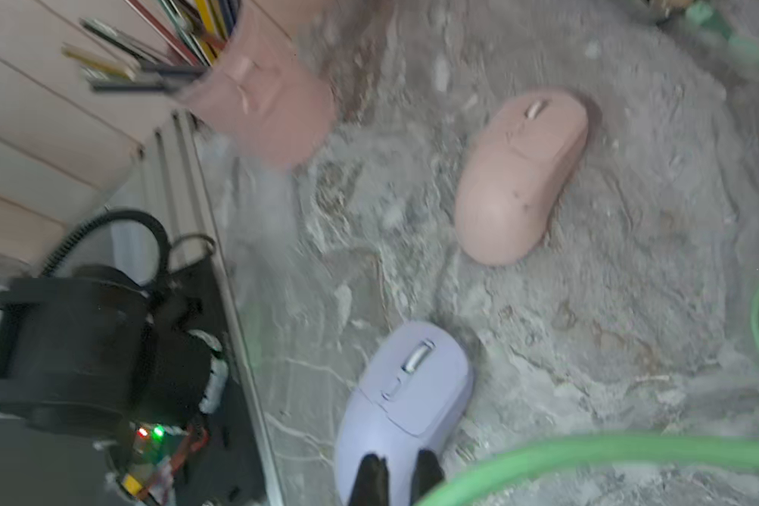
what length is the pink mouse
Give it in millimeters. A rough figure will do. 108 mm
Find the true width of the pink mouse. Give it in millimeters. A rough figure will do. 57 mm
